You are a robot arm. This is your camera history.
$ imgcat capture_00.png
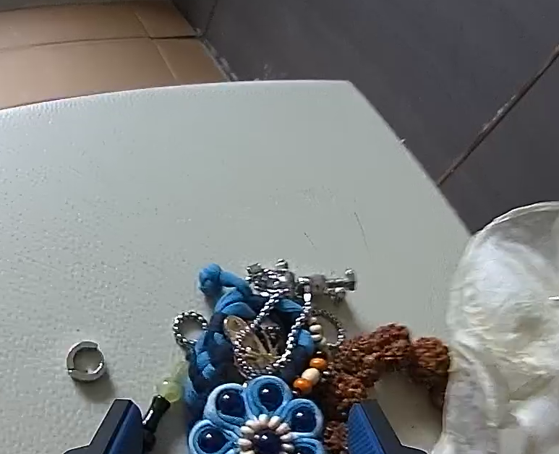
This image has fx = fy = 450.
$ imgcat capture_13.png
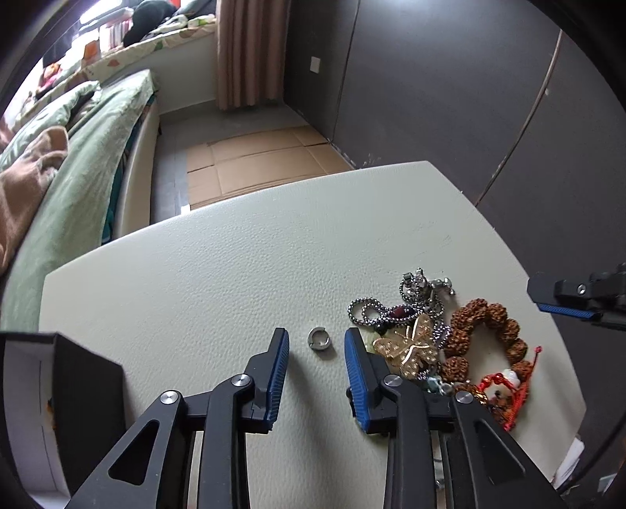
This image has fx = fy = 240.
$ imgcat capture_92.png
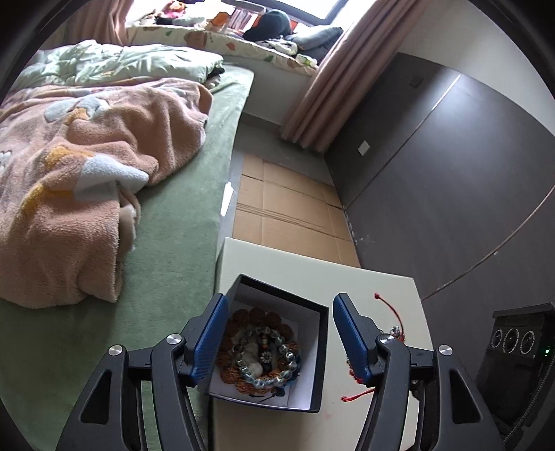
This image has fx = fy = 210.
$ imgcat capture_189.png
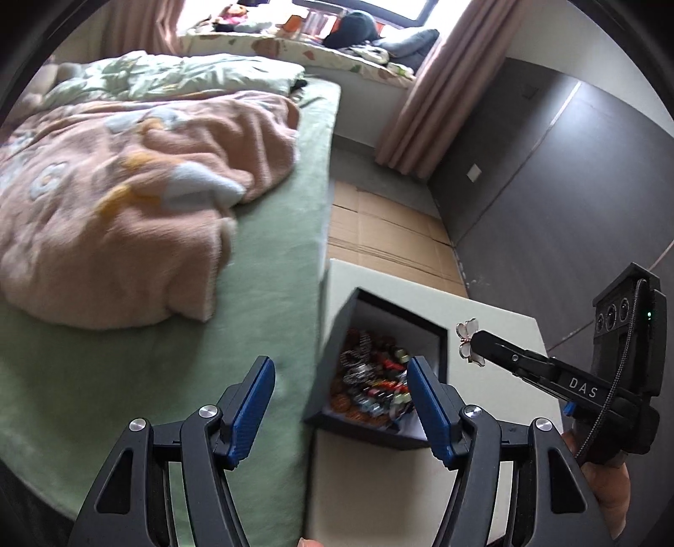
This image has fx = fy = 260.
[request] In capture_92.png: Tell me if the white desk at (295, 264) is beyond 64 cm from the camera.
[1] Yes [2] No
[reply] 2
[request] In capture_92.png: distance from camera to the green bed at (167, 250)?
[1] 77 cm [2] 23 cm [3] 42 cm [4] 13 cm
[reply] 2
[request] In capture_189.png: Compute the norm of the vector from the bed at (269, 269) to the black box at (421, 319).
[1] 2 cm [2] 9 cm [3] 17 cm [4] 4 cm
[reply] 3
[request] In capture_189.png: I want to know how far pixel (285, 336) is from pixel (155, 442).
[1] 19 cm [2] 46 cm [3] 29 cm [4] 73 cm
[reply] 1
